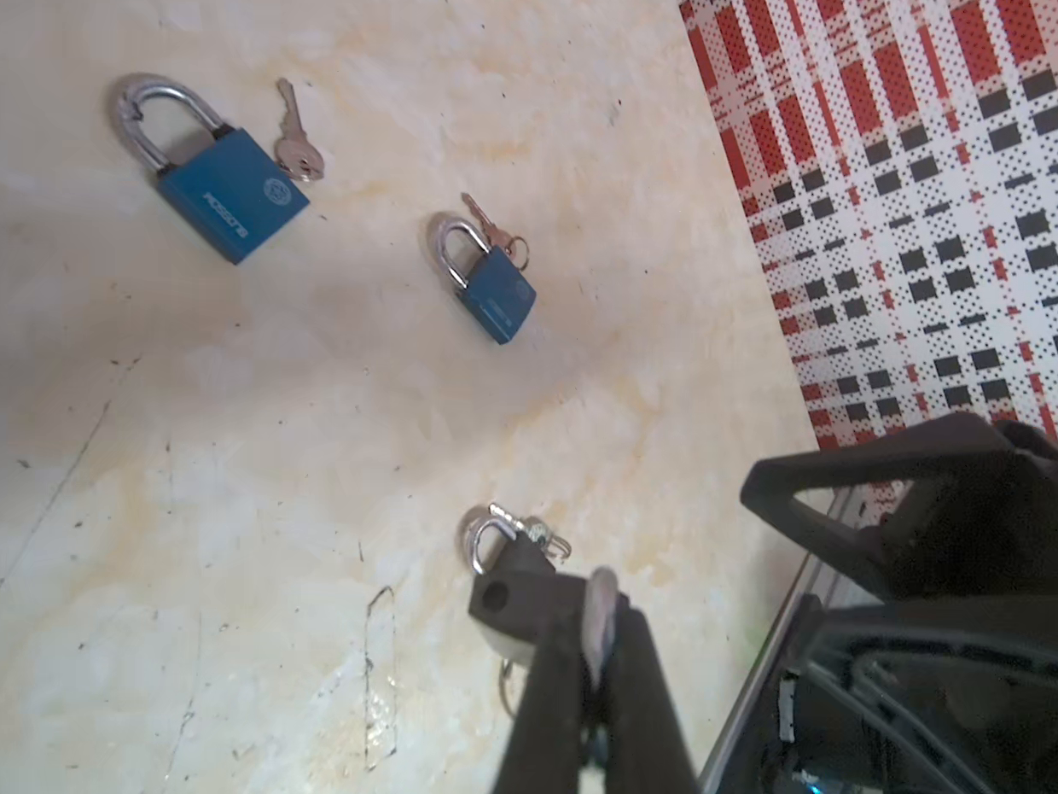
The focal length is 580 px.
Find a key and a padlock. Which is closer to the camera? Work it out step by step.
Key: pixel (299, 159), depth ≈ 24.3 cm
Padlock: pixel (231, 190), depth ≈ 20.7 cm
Comparison: 20.7 < 24.3
Answer: padlock
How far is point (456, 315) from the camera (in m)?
0.290
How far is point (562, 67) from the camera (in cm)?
41.2
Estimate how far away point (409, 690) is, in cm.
22.9
